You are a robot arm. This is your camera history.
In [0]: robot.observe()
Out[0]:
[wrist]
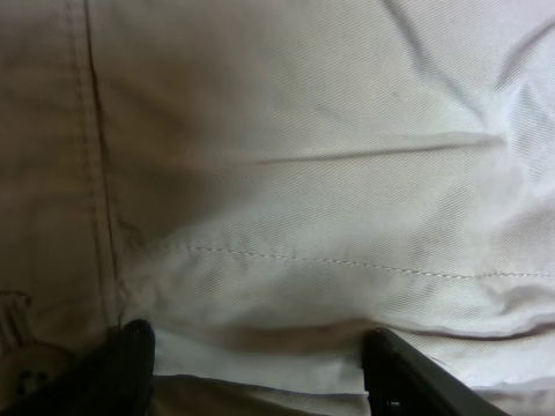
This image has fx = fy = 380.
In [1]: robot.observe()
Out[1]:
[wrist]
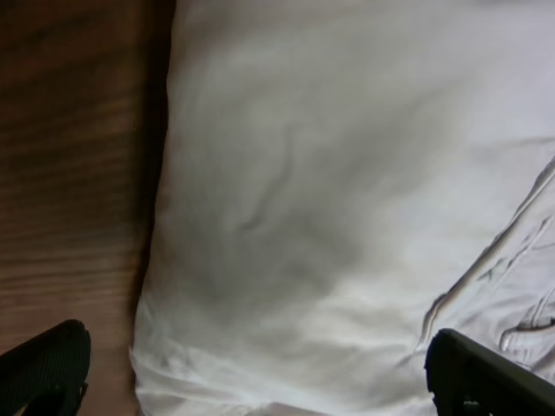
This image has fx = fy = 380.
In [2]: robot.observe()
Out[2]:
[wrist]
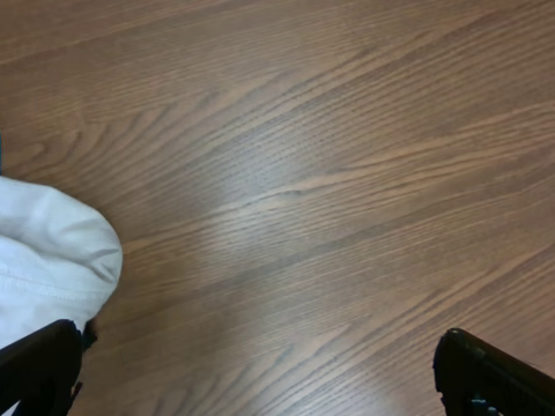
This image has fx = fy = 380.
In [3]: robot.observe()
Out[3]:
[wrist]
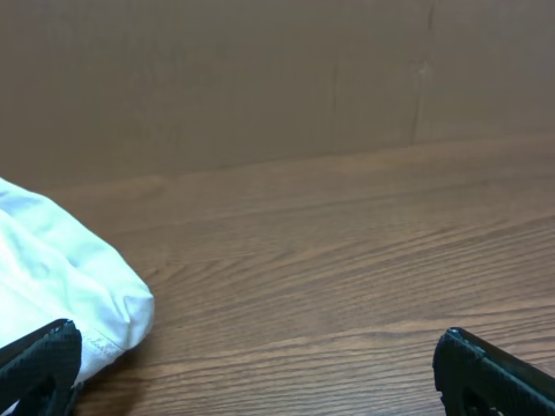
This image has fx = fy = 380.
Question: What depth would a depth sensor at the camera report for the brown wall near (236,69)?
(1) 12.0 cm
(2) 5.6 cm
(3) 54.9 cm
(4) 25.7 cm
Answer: (3) 54.9 cm

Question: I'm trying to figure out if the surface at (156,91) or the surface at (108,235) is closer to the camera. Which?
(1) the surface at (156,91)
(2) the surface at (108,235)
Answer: (2) the surface at (108,235)

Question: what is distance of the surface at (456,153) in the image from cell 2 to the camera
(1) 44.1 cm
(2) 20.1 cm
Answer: (1) 44.1 cm

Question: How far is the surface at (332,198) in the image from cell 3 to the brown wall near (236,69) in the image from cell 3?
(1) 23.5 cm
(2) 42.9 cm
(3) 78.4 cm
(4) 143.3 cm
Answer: (1) 23.5 cm

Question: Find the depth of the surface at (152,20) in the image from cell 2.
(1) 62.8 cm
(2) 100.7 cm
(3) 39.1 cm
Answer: (3) 39.1 cm

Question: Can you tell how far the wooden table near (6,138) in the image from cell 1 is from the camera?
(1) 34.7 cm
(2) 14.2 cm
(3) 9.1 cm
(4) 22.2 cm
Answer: (2) 14.2 cm

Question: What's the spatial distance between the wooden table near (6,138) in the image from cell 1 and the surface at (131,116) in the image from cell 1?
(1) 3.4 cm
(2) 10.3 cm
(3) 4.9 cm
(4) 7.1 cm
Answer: (3) 4.9 cm

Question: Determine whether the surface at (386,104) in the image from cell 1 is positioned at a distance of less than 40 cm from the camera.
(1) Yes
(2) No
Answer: (1) Yes

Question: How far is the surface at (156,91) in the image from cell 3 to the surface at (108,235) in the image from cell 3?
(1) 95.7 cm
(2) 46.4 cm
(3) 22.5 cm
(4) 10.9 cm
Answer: (3) 22.5 cm

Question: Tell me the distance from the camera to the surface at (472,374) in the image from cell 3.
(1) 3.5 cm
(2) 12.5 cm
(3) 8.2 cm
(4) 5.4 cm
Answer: (3) 8.2 cm

